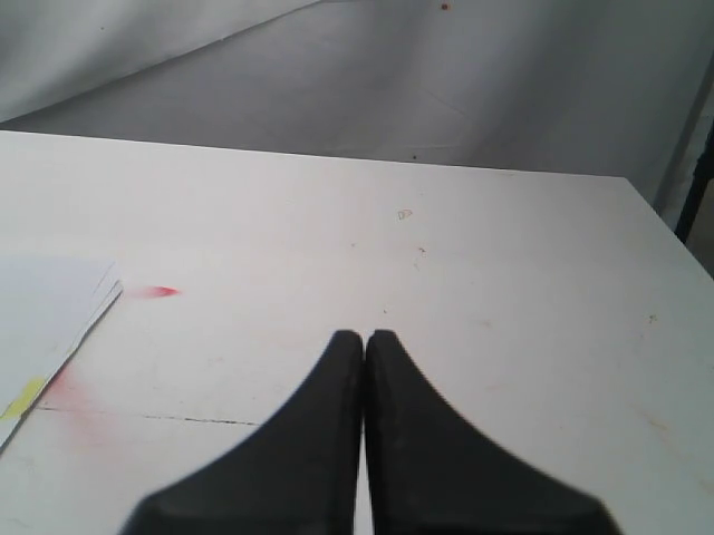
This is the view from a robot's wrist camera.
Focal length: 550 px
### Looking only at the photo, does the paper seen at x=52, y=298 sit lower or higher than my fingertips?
Higher.

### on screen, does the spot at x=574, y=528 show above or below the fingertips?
Below.

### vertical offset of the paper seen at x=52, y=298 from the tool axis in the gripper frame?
Down 108 millimetres.

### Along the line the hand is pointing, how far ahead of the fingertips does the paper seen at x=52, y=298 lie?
275 millimetres.

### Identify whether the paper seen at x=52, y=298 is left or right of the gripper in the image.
Left.

